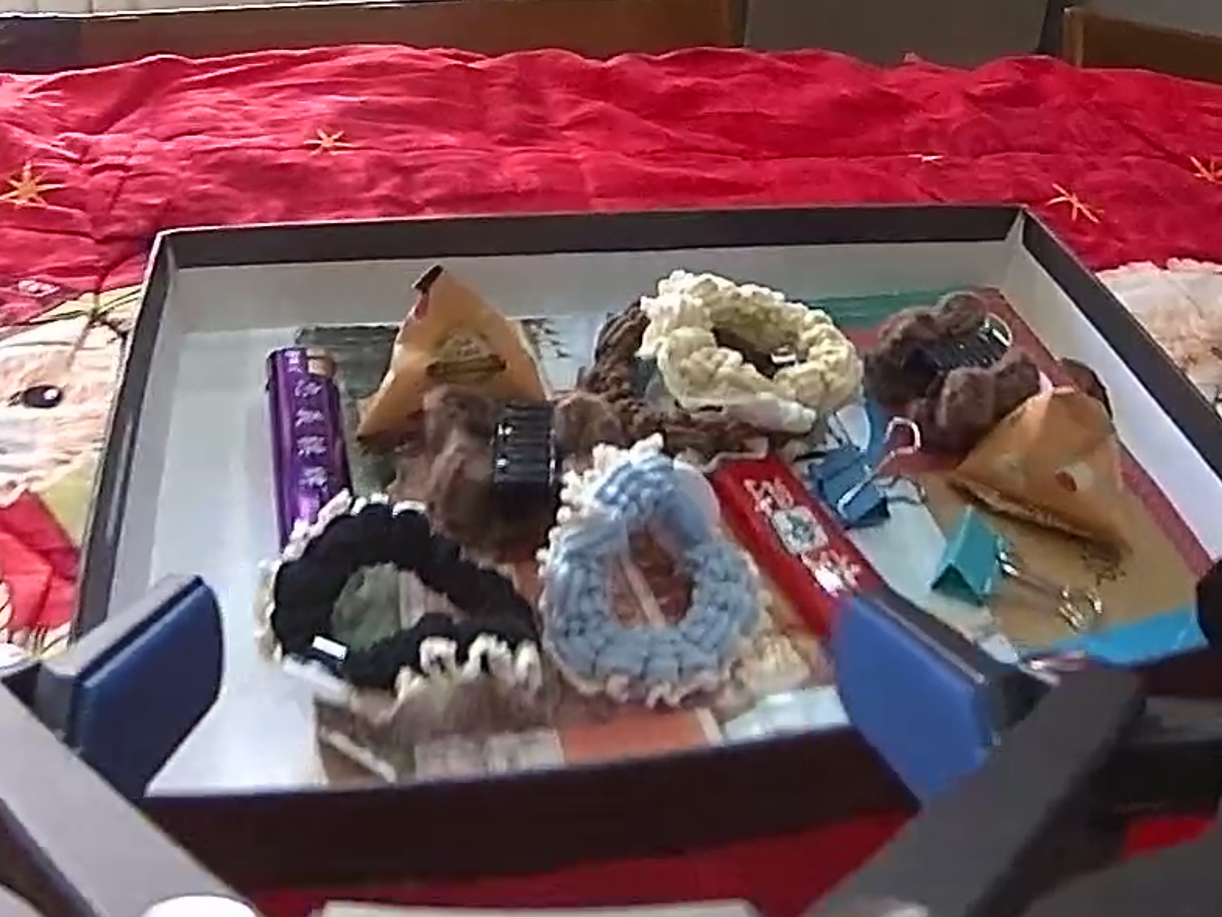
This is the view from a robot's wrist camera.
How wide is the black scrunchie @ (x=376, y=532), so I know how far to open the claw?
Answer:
5.3 cm.
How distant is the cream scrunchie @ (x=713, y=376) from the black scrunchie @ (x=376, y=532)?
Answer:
10.1 cm.
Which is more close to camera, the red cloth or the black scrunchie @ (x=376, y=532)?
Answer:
The black scrunchie.
